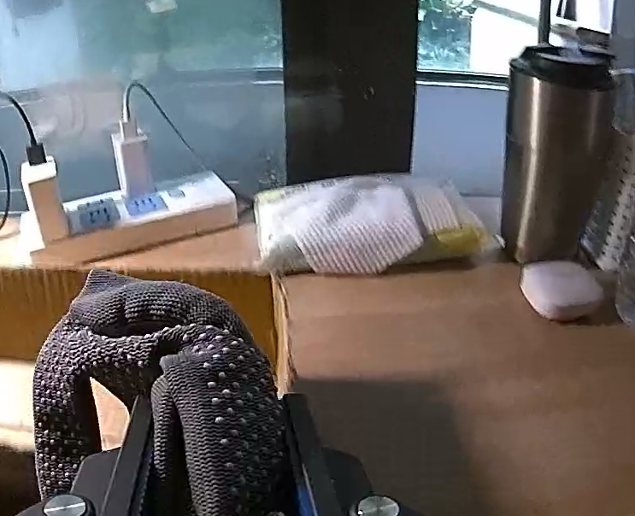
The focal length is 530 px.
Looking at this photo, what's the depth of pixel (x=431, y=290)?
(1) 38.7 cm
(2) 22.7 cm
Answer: 1
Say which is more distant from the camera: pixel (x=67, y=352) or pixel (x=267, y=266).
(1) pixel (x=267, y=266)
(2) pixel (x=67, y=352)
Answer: 1
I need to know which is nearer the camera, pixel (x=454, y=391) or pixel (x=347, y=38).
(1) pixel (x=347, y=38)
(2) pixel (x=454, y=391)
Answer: 2
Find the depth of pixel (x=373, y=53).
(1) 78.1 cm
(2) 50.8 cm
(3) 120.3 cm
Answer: 2
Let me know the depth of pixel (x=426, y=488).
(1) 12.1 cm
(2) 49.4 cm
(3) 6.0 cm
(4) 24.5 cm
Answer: 4
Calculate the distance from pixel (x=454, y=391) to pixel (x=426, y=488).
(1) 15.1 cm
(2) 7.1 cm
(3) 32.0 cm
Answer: 2
